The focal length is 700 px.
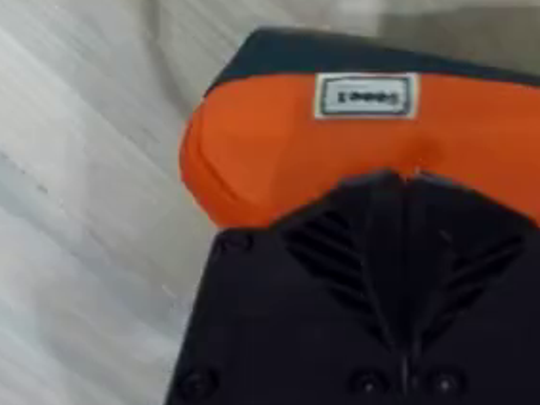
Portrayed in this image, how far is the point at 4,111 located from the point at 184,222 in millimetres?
89

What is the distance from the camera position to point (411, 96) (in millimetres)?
242

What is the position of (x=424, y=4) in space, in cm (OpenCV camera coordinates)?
(6.2, -8.0, 27.0)

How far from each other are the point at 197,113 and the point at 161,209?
0.08 metres

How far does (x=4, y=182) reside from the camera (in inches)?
13.30

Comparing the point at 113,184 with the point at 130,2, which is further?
the point at 113,184

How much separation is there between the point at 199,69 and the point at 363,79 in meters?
0.08

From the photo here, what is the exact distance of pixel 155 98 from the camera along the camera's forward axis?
0.31 meters

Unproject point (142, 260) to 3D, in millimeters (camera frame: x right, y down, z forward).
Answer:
(-58, 27, 348)

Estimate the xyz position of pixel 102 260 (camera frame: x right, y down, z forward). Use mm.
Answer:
(-76, 26, 351)

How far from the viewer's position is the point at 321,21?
0.921 feet

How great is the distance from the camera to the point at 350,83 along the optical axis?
9.83 inches

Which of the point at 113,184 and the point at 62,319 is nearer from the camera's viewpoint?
the point at 113,184

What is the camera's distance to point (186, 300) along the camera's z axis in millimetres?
355

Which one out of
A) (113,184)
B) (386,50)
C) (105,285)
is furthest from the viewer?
(105,285)

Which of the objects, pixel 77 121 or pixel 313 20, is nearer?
pixel 313 20

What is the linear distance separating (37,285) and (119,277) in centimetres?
3.9

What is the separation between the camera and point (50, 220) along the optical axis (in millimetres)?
345

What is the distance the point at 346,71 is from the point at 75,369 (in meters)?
0.22

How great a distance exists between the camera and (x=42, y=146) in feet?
1.07

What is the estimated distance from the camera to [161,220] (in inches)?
13.25

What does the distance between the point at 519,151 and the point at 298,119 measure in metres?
0.08

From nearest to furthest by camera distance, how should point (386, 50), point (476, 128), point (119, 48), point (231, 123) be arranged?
point (476, 128)
point (231, 123)
point (386, 50)
point (119, 48)
